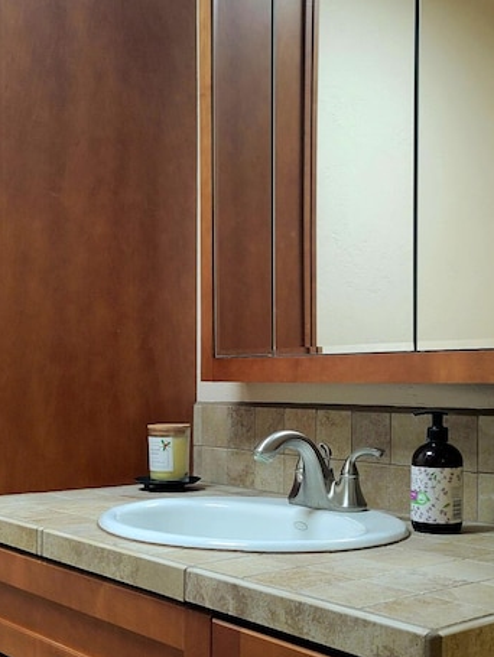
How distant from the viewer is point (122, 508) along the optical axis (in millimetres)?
1418

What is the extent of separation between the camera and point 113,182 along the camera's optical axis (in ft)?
6.03

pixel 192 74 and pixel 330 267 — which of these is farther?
pixel 192 74

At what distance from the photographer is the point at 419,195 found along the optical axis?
1.41m

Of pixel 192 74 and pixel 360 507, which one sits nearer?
pixel 360 507

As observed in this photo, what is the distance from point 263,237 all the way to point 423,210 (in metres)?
0.37

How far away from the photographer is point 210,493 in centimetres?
168

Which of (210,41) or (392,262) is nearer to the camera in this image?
(392,262)

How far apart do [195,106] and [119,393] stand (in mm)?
623

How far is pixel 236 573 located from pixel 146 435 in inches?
35.7

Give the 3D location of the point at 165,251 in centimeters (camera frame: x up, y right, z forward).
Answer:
(15, -17, 190)

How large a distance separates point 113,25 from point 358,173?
2.13ft

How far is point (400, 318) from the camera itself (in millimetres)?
1410

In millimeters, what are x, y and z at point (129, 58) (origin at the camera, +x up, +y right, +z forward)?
(525, -231, 1870)

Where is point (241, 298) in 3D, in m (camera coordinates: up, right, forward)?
(0.05, -0.01, 1.71)

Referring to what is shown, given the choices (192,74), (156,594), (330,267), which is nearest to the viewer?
(156,594)

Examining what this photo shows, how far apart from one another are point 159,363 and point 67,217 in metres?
0.34

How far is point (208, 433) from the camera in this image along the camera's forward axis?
1.88 m

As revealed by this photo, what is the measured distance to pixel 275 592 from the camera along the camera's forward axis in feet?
2.94

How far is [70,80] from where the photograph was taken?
179 centimetres

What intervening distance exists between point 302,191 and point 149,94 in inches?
18.2

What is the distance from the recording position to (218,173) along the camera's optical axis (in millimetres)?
1768

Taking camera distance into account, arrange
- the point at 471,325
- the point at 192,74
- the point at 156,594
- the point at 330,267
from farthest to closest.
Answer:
the point at 192,74 → the point at 330,267 → the point at 471,325 → the point at 156,594
